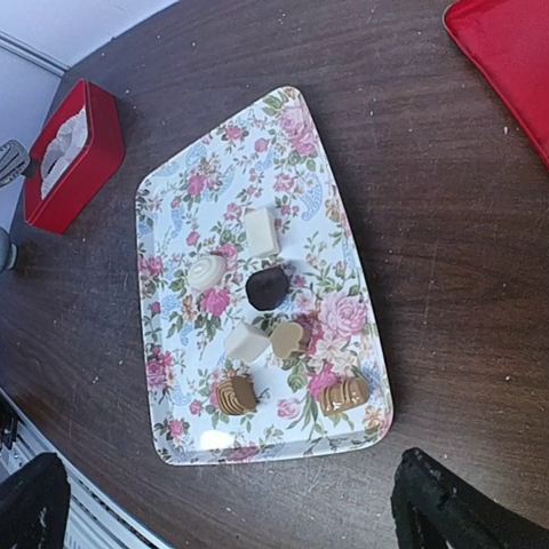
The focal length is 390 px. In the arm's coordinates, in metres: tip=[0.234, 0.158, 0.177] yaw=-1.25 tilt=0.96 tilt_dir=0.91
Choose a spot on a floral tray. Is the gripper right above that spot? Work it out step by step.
Floral tray: at (178, 229)
Going straight down, the gripper lands at: (389, 428)
Error right in the image ~ -0.185 m
Error up in the image ~ 0.188 m
Image right, in the arm's axes = (cos(yaw), sin(yaw)) = (cos(-1.25), sin(-1.25)) = (0.315, -0.949)
Image up, in the arm's axes = (-sin(yaw), cos(yaw)) = (0.949, 0.315)
Move = error right * image right + error up * image up = -0.185 * (0.315, -0.949) + 0.188 * (0.949, 0.315) = (0.120, 0.235) m
Goal = tip + move = (0.234, 0.158) + (0.120, 0.235) = (0.354, 0.393) m
Distance to move = sqrt(0.120**2 + 0.235**2) = 0.264 m
Lined up (within 0.02 m)? 0.264 >= 0.02, so no
